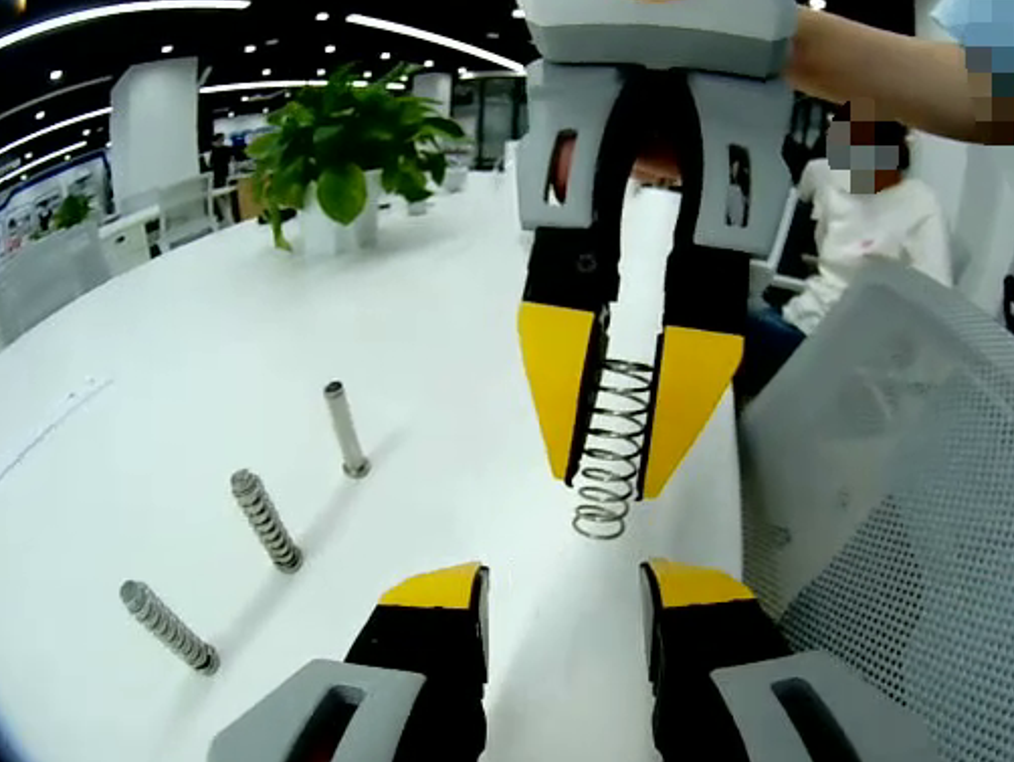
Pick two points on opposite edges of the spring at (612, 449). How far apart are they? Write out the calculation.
Physical size ≈ 1.6 cm
Opposite edges: (586, 445), (640, 455)
Size in the image = √((640 - 586)² + (455 - 445)²) = 55 px
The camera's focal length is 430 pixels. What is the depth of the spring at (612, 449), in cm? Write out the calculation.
Distance from the camera = focal length × physical size / size in the image = 430 × 1.6 / 55 = 12.5 cm
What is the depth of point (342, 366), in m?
0.329
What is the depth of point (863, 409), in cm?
20.1
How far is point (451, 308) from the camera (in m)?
0.442
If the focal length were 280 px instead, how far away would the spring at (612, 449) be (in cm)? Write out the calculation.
Distance from the camera = focal length × physical size / size in the image = 280 × 1.6 / 55 = 8.1 cm
